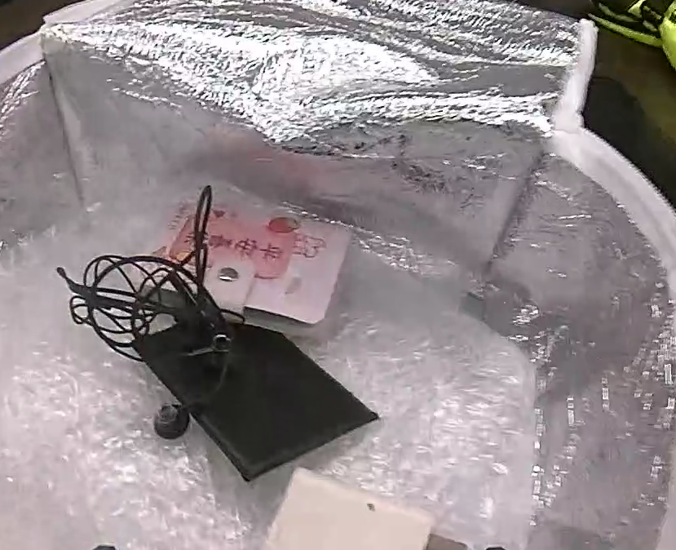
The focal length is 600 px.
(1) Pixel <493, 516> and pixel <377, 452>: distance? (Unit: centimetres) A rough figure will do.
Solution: 6 cm.
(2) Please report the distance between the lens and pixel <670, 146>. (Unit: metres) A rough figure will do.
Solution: 0.48 m.
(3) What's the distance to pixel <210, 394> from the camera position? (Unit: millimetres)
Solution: 250 mm.
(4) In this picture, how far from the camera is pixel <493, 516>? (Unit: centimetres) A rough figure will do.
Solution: 24 cm.
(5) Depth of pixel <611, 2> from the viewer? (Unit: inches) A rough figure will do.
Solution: 25 in.
